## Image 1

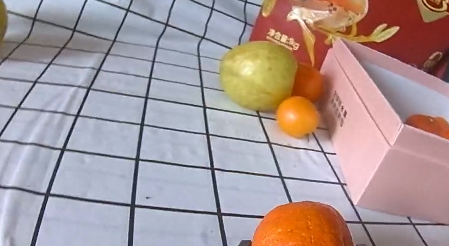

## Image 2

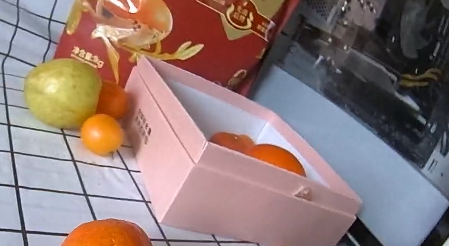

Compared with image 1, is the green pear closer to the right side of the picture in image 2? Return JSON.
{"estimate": "no"}

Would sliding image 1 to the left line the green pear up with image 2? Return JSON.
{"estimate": "yes"}

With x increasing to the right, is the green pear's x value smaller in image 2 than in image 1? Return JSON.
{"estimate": "yes"}

